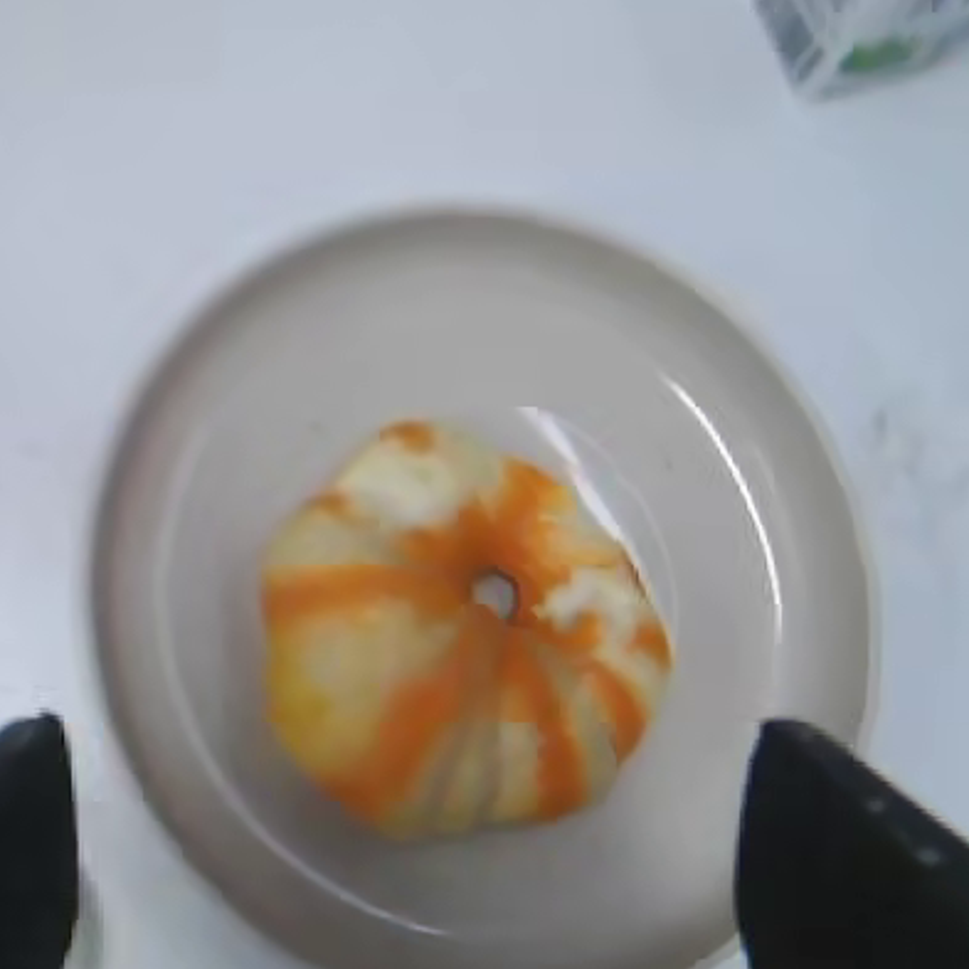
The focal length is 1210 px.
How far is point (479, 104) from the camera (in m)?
0.406
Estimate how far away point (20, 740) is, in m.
0.110
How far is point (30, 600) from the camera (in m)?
0.348
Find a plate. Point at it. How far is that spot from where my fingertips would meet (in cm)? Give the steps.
Where the fingertips would meet: pixel (409, 818), depth: about 12.0 cm
Plate: pixel (750, 464), depth: about 37.5 cm
Ahead = object depth - fingertip depth = 37.5 - 12.0 = 25.5 cm
Right of the fingertips: about 11.0 cm
Down from the fingertips: about -4.1 cm
Distance = sqrt(ahead^2 + right^2 + down^2) = sqrt(25.5^2 + 11.0^2 + (-4.1)^2) = 28.1 cm
